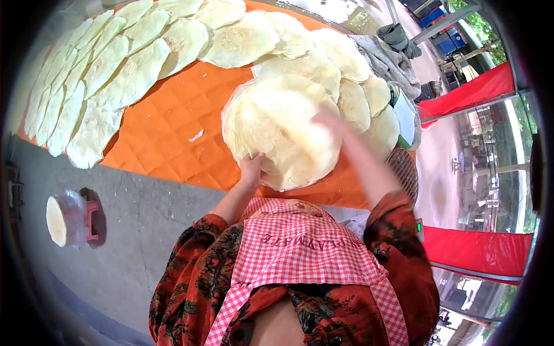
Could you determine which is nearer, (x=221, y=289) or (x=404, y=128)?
(x=221, y=289)

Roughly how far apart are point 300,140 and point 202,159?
12.19 inches

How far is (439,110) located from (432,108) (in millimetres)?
91

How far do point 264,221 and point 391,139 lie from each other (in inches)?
30.41

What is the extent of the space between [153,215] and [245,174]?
1104 millimetres

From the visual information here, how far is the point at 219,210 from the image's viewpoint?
0.40 meters

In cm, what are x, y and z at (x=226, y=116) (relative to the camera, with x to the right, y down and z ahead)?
(-15.5, -18.7, 53.6)

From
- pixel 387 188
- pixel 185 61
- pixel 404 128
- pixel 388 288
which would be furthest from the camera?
pixel 404 128

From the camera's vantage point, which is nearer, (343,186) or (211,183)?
(211,183)

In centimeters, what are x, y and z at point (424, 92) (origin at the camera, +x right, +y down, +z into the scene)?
(203.4, -111.8, 155.3)

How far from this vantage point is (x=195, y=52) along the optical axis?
515 millimetres

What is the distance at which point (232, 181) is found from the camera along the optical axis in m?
0.56

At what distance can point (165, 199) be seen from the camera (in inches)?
44.81

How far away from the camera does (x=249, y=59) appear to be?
0.58 metres

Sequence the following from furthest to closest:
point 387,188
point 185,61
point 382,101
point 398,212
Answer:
point 382,101 → point 185,61 → point 387,188 → point 398,212

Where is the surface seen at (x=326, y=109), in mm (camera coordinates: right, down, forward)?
(139, -173, 438)

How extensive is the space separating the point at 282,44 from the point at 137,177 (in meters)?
1.33

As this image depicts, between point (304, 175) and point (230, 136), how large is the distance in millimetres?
275

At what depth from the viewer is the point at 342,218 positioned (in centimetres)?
132.1

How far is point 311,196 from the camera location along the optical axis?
0.61m

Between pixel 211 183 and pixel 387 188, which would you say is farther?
pixel 211 183

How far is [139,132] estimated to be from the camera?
464 millimetres

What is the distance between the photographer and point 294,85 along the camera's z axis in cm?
57.5
